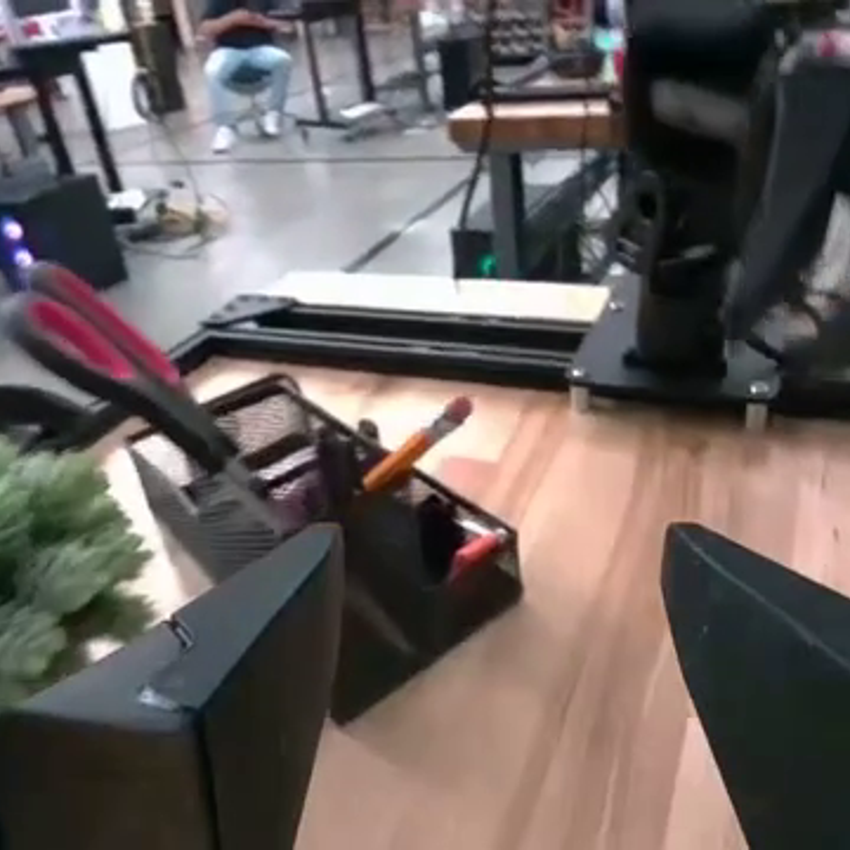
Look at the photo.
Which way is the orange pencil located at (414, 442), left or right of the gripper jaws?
Left
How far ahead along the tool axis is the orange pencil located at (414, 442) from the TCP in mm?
Approximately 153 millimeters
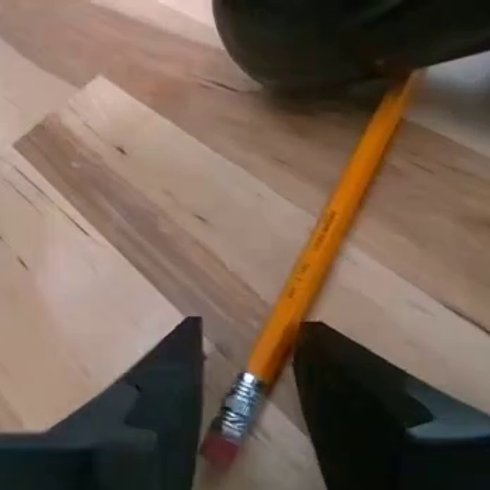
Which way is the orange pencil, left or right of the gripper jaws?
Right
